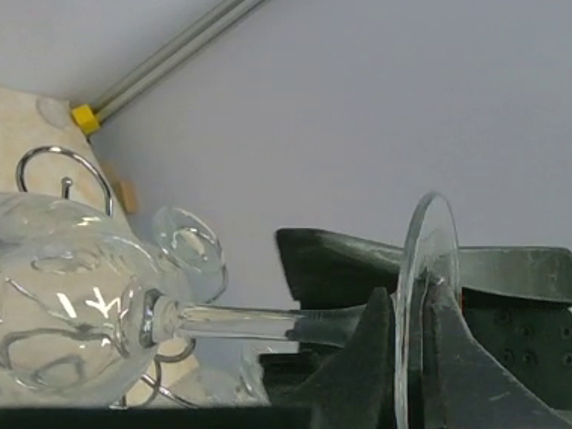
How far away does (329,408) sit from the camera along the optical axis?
3.12 inches

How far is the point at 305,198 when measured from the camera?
975 millimetres

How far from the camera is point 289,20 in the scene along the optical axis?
0.982 m

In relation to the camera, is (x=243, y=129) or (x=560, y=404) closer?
(x=560, y=404)

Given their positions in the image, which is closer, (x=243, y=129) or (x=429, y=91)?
(x=429, y=91)

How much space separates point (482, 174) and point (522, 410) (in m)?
0.857

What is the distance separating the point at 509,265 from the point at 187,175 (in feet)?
2.891

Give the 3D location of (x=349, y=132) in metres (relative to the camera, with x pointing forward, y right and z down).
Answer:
(0.941, 0.093, -0.118)

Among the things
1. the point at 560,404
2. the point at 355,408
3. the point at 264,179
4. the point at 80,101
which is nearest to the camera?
the point at 355,408

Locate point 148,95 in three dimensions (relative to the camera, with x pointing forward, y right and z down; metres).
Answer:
(1.096, -0.211, -0.188)

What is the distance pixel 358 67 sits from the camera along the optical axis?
3.061 feet

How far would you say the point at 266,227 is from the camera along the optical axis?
1.004m

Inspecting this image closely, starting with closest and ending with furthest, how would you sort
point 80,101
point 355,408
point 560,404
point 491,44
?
point 355,408 < point 560,404 < point 491,44 < point 80,101

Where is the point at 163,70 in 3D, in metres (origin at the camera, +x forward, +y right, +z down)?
(1.066, -0.183, -0.224)

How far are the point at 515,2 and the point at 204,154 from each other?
51.7 cm

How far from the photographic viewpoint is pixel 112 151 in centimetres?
112.9

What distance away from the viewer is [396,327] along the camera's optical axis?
0.113 meters

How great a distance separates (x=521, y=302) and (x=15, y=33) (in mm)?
833

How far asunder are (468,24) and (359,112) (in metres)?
0.195

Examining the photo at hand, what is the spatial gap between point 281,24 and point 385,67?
17.9 cm

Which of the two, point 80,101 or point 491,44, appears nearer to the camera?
point 491,44

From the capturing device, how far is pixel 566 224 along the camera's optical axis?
2.617 ft

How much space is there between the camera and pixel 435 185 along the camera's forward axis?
882mm
